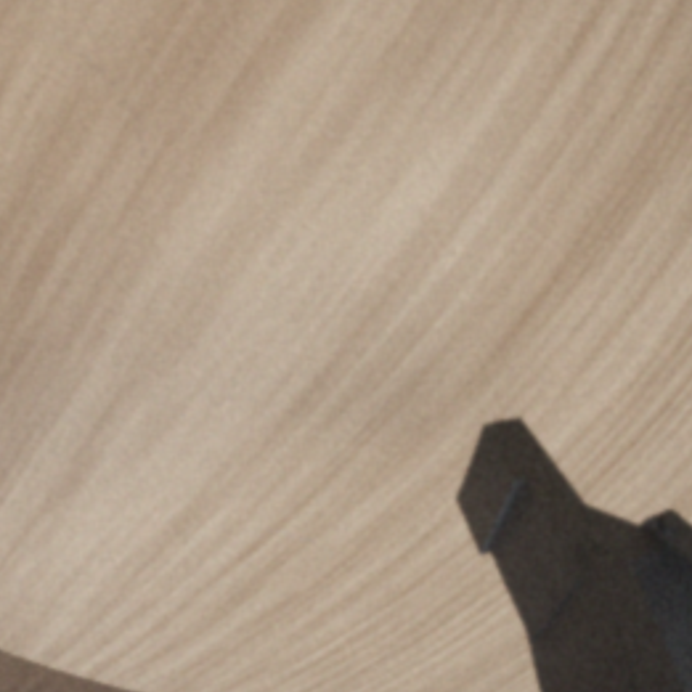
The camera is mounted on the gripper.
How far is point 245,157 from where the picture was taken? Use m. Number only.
0.092
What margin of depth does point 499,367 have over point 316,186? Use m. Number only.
0.034
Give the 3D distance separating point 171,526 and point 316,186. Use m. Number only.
0.092
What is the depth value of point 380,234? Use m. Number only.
0.106
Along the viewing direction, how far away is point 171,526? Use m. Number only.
0.138
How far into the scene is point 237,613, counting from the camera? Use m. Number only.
0.167
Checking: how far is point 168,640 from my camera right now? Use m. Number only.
0.171
